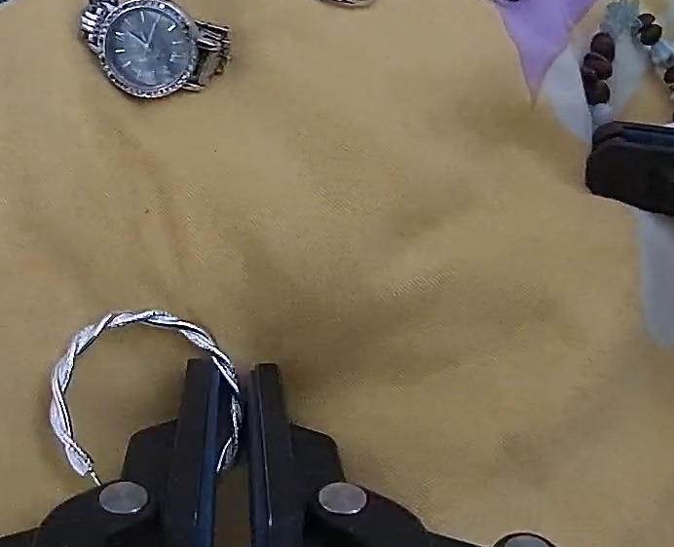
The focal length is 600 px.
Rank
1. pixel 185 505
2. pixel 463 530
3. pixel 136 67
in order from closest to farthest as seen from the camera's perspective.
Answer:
pixel 185 505
pixel 463 530
pixel 136 67

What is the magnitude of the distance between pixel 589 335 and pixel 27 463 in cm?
11.3

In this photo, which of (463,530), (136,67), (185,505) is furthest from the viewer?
(136,67)

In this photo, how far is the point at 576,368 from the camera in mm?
119

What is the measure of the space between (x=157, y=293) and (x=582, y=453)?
0.090 meters

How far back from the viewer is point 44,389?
0.091 metres

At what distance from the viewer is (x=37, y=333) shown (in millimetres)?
94

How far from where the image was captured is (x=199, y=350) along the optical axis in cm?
10.7

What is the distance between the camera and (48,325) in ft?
0.312

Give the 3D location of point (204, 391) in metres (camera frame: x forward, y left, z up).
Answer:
(0.097, 0.022, -0.020)

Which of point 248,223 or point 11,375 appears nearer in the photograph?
point 11,375

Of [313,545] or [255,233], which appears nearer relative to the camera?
[313,545]

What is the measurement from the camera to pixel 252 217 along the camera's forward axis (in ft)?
0.379

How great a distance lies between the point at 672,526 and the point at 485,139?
0.334 ft

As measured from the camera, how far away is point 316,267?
0.115 metres

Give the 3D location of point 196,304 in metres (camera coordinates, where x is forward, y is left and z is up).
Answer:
(0.106, 0.025, -0.006)

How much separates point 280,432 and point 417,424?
0.028 m

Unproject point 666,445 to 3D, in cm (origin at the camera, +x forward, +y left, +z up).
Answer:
(12.0, -7.7, -4.0)

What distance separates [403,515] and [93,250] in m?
0.070

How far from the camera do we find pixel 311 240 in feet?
0.383

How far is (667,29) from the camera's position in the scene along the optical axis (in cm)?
19.2

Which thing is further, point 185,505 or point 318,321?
point 318,321

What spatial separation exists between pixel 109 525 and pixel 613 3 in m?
0.215
